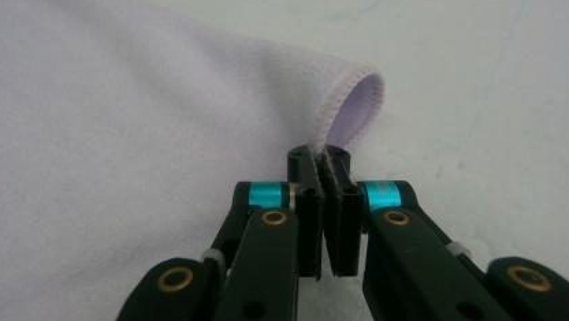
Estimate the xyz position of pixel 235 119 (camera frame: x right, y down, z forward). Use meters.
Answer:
(-0.021, -0.018, 0.131)

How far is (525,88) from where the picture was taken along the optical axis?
137 mm

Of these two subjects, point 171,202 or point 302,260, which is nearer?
point 302,260

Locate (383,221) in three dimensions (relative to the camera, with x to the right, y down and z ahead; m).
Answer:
(0.023, 0.014, 0.068)

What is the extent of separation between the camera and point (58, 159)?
138mm

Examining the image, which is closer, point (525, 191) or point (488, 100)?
point (525, 191)

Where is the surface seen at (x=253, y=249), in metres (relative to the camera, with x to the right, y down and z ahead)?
(-0.006, 0.018, 0.060)

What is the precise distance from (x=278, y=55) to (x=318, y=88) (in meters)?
0.03

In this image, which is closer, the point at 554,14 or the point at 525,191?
the point at 525,191

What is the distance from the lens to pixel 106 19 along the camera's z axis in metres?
0.19

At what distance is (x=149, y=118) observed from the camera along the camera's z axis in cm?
14.6

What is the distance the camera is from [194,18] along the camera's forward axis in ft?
0.60

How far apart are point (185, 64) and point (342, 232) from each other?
131mm

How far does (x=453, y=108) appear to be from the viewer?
13.5 cm

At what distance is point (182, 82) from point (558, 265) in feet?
0.57

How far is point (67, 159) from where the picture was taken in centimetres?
13.7

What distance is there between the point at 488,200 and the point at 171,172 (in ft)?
0.42

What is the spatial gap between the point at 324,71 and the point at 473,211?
0.250 ft

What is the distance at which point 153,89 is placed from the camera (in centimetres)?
15.6

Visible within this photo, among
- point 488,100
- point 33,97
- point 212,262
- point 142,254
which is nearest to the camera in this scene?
point 212,262

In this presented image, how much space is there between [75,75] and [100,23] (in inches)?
1.83

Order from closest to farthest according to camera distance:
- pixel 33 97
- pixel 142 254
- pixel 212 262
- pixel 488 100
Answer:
pixel 212 262 < pixel 142 254 < pixel 488 100 < pixel 33 97

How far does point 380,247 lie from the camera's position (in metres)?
0.07
